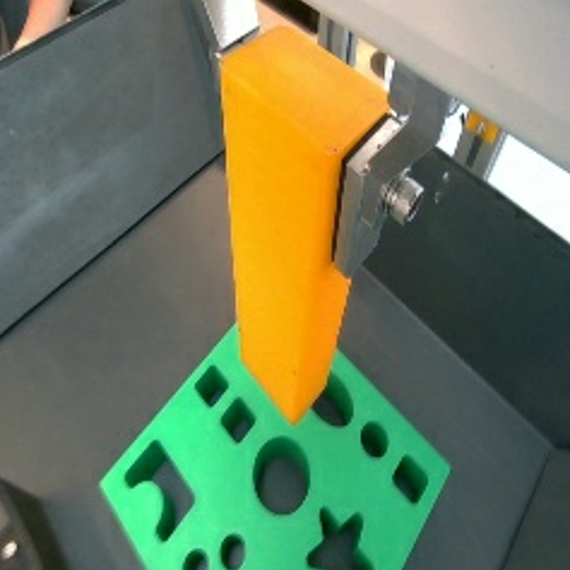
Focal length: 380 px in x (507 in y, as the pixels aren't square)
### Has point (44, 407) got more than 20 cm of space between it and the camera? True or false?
True

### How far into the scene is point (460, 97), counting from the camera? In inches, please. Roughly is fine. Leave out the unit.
3

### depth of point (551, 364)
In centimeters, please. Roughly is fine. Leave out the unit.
38

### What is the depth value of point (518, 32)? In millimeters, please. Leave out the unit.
63

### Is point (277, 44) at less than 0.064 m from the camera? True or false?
False

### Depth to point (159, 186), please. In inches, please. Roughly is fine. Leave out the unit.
22

